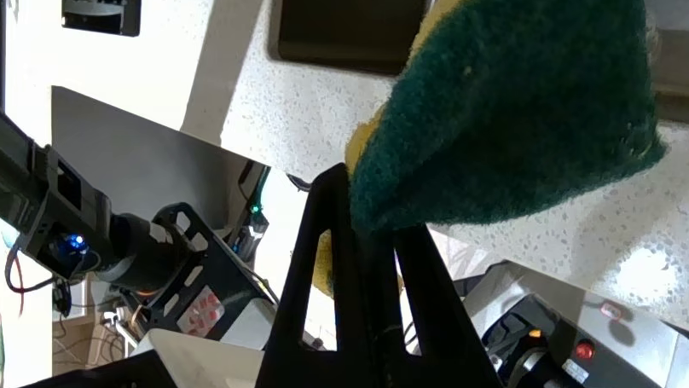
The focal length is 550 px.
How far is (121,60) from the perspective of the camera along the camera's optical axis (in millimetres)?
783

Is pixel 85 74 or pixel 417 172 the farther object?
pixel 85 74

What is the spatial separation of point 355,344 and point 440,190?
0.104ft

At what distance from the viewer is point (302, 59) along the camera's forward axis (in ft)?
1.816

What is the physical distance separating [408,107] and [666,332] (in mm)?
958

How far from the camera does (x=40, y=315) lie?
1365 mm

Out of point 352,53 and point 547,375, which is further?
point 547,375

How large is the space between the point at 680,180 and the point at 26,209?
56.0 centimetres

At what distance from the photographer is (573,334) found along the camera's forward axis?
39.91 inches

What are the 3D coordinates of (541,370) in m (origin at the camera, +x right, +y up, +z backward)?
(0.373, -0.335, -1.058)

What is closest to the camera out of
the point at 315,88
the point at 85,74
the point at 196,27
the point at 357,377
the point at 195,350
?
the point at 357,377

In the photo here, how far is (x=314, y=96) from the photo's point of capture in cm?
49.2

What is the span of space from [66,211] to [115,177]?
80.5 cm

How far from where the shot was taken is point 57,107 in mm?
1154

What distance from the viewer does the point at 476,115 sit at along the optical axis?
0.324 feet

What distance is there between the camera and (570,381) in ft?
3.355

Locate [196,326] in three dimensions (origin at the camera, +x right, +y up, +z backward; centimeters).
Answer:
(-18.3, -16.3, -66.4)

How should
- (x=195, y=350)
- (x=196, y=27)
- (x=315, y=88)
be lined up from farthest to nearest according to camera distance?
1. (x=196, y=27)
2. (x=315, y=88)
3. (x=195, y=350)

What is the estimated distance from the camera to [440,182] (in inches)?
3.97

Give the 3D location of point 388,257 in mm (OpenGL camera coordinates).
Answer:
(8, -12, -103)

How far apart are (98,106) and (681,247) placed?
1184mm

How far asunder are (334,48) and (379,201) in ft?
1.673
